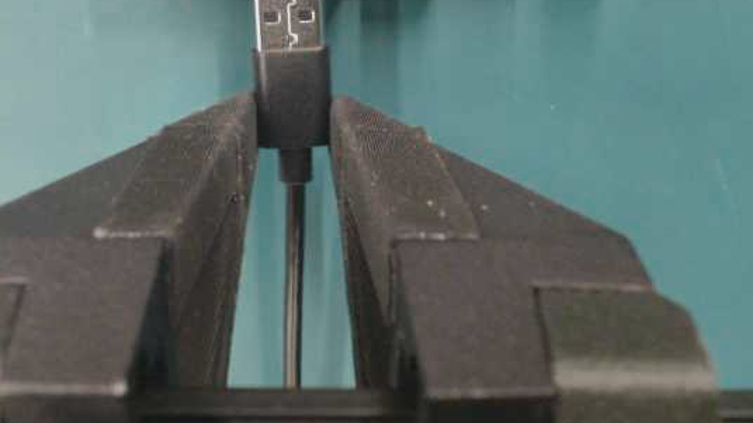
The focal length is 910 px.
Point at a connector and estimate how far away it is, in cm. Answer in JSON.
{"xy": [292, 70], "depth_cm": 16.5}
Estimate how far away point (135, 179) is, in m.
0.103
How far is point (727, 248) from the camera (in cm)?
18.8
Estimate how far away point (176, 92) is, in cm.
17.6
